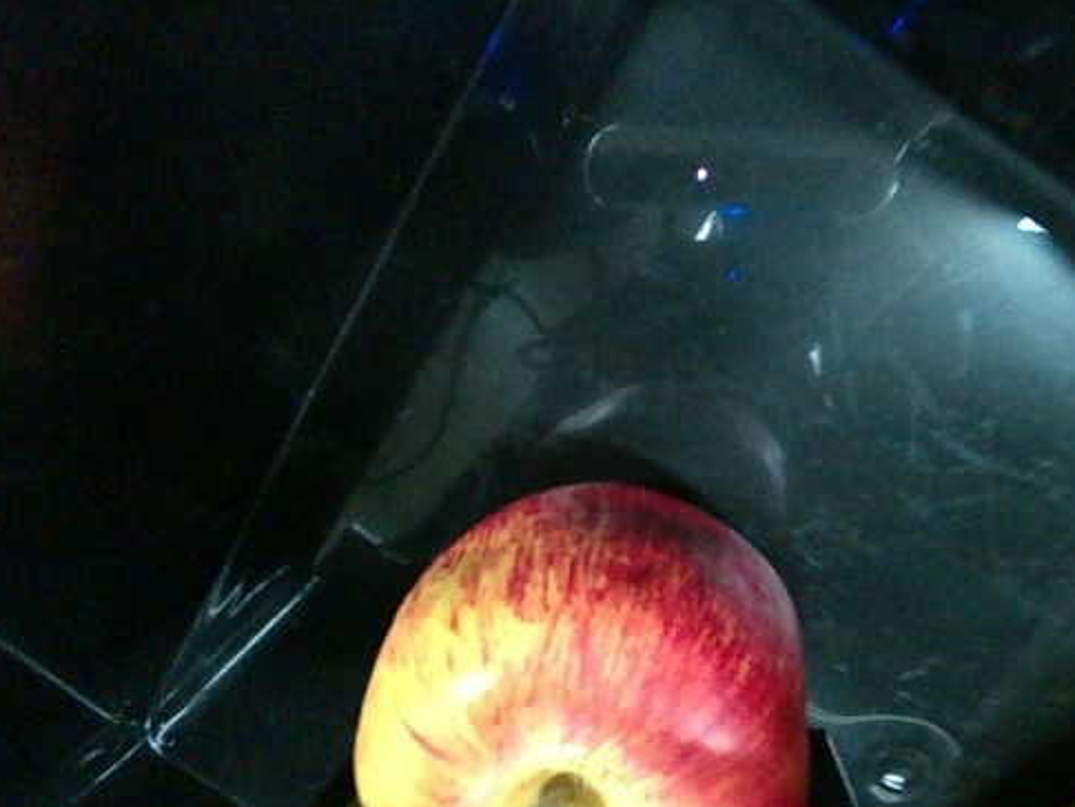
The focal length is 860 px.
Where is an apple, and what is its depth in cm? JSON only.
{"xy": [584, 737], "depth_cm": 11.3}
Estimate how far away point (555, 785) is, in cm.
12.0
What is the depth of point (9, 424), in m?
0.10
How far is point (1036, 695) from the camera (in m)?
0.17
